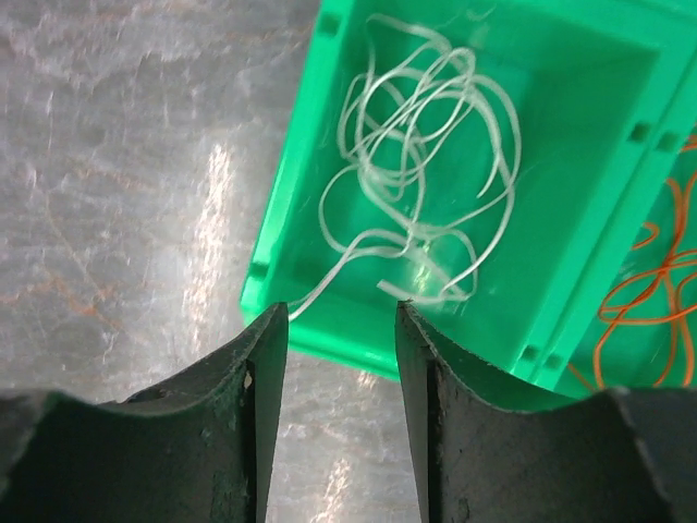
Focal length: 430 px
1. Is the green bin at pixel (316, 251) still farther away than 2 inches along the line the tool tip is pointing? True or false?
true
2. how far sideways is the green bin at pixel (316, 251) from the tool tip
I need it in inches.
0.5 left
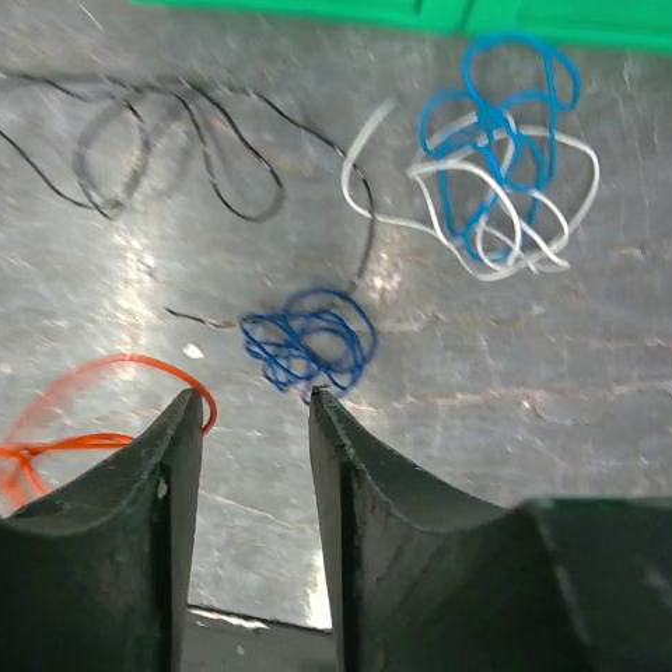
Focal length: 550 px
3. Is the green tray at pixel (518, 21) still farther away than 3 inches along the line the tool tip is pointing? True or false?
true
4. how far sideways is the green tray at pixel (518, 21) from the tool tip
I need it in inches.
3.5 right
